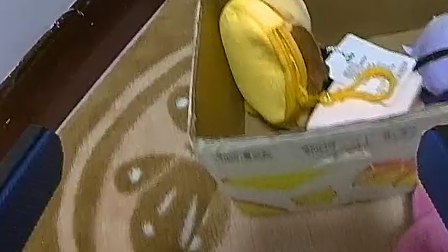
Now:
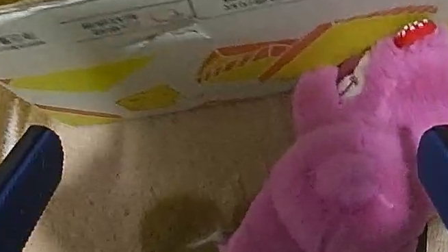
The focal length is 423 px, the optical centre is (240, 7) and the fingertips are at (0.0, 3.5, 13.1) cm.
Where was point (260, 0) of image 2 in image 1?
[403, 134]
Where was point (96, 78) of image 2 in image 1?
[287, 182]
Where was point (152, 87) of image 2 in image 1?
[320, 189]
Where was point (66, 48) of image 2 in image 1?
[284, 162]
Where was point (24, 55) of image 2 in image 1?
[254, 165]
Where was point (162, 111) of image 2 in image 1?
[318, 207]
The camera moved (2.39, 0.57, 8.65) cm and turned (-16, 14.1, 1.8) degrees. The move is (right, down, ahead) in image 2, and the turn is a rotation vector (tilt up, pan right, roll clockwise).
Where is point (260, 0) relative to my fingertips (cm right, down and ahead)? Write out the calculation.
In image 1: (403, 134)
Lens distortion: too large to triangulate
Depth: about 11.2 cm
Right of the camera = (x - centre x) * depth / focal length = (260 - 240) * 11.2 / 423 = 0.5 cm
Down from the camera = (y - centre y) * depth / focal length = (0 - 7) * 11.2 / 423 = -0.2 cm
Offset = (right, down, depth) - fingertips = (0.5, -0.2, 11.2) - (0.0, 3.5, 13.1) = (0.5, -3.7, -1.9) cm
Between the fingers? no
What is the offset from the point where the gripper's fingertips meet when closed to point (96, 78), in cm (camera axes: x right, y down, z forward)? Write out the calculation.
In image 1: (287, 182)
Lens distortion: too large to triangulate
Depth: about 14.0 cm
Right of the camera: about -5.0 cm
Down from the camera: about 2.5 cm
Offset = (right, down, depth) - fingertips = (-5.0, 2.5, 14.0) - (0.0, 3.5, 13.1) = (-5.0, -1.0, 0.9) cm
Between the fingers? maybe
